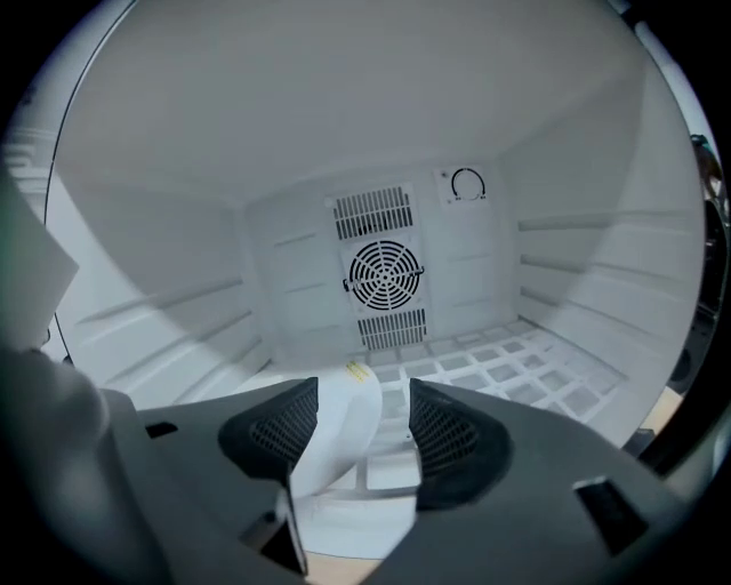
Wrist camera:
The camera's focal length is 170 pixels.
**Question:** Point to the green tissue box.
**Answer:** I can't find the green tissue box in this picture.

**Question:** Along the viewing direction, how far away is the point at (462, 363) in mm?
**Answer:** 150 millimeters

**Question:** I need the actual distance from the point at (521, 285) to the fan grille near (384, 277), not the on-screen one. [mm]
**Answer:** 176 millimeters

